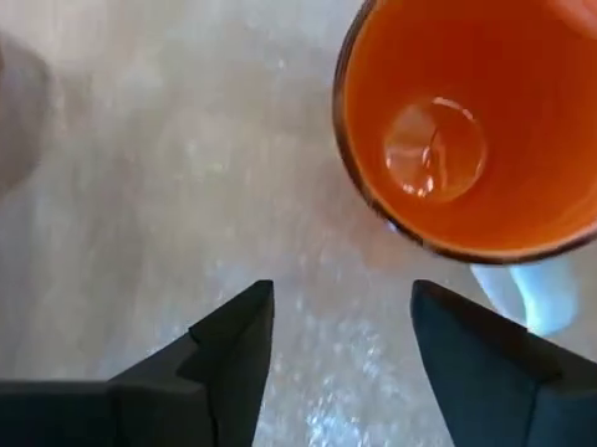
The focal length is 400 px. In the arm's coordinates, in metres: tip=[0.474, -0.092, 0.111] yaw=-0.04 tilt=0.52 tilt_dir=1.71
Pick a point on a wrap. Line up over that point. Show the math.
Wrap: pixel (8, 124)
Where the gripper would land: (347, 296)
Offset right in the picture: about -0.198 m
Offset up in the picture: about 0.100 m
Picture right, in the arm's axes = (cos(yaw), sin(yaw)) = (cos(-0.04), sin(-0.04)) = (0.999, -0.040)
Picture up, in the arm's axes = (-sin(yaw), cos(yaw)) = (0.040, 0.999)
Move = offset right * picture right + offset up * picture up = -0.198 * (0.999, -0.040) + 0.100 * (0.040, 0.999) = (-0.194, 0.108) m
Goal = tip + move = (0.474, -0.092) + (-0.194, 0.108) = (0.280, 0.016) m
Length of the move = sqrt((-0.194)^2 + 0.108^2) = 0.222 m
Already lined up (within 0.02 m)? 0.222 >= 0.02, so no
